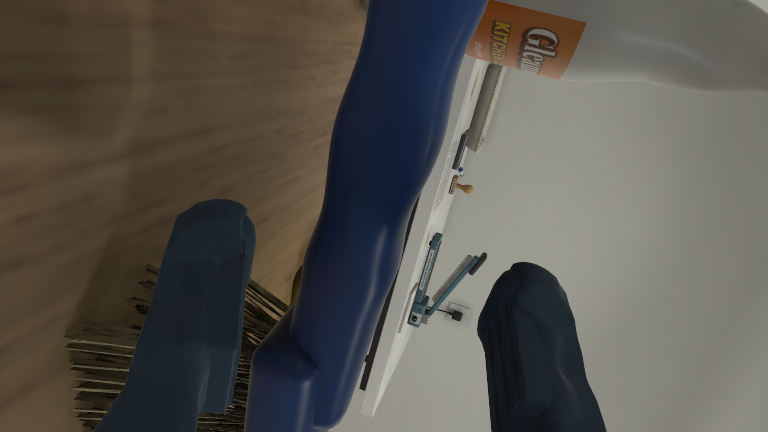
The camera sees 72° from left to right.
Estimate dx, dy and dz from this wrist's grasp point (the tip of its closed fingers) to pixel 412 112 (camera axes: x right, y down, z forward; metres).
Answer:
(0.008, -0.032, -0.027)

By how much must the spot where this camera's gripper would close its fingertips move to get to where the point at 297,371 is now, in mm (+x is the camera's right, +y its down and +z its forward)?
(-18, 23, 1)

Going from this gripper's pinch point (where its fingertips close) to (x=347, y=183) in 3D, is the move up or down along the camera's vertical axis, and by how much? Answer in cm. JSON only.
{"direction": "up", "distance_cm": 2.0}

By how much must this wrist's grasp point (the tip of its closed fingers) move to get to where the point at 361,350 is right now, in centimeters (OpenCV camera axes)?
(-0.3, 1.9, 0.6)

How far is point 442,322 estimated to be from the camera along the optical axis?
224.9 centimetres

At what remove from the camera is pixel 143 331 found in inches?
3.20

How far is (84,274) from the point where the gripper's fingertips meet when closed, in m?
0.071

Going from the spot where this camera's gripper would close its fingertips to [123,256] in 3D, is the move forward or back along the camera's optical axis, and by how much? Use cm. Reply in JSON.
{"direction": "forward", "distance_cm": 1.8}

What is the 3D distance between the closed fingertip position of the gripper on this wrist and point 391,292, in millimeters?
1534

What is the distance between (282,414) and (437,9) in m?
0.098

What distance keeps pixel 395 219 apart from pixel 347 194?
11 mm

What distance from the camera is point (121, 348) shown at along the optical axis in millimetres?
153

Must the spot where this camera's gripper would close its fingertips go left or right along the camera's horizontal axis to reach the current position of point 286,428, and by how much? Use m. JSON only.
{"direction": "left", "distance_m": 0.022}

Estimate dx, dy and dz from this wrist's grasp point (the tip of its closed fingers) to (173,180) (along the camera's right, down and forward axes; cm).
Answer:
(-5.8, -2.4, 2.9)

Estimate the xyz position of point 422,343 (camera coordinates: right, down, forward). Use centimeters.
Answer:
(16.8, 55.7, 230.4)

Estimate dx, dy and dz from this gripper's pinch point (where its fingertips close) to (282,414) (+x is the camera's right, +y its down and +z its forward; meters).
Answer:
(-0.022, 0.035, 0.006)

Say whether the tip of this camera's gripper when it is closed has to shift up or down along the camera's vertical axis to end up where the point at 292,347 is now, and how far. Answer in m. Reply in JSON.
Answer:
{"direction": "down", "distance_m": 0.018}

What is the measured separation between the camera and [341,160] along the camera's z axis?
0.339 ft

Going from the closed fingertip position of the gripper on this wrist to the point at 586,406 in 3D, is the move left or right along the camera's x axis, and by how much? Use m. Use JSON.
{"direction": "right", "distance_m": 0.038}
